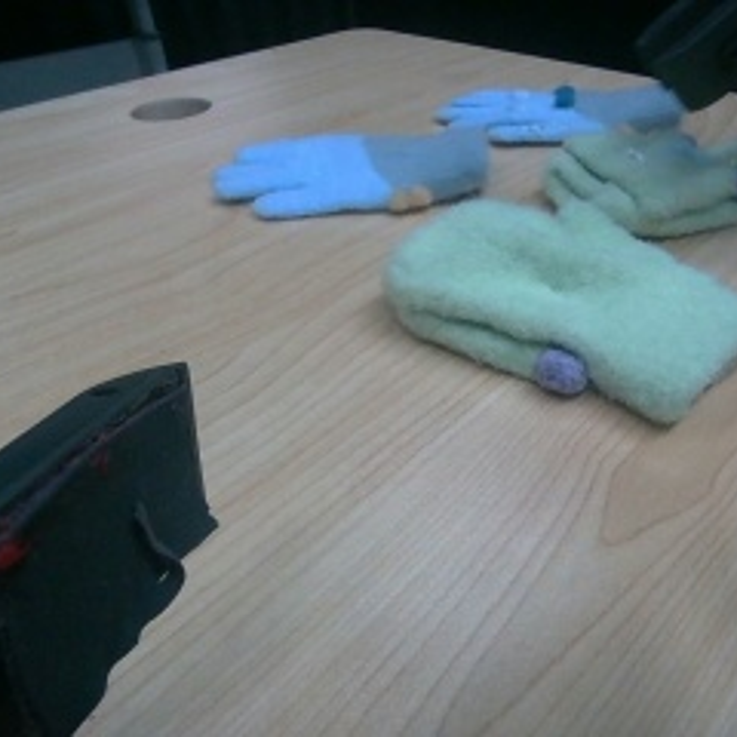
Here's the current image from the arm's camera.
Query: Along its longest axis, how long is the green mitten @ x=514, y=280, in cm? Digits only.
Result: 10.8
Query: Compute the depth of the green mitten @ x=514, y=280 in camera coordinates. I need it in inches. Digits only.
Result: 8.2
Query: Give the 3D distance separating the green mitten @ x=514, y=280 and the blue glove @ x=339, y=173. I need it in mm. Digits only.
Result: 140
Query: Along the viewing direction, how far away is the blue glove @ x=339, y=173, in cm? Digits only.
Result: 31.0
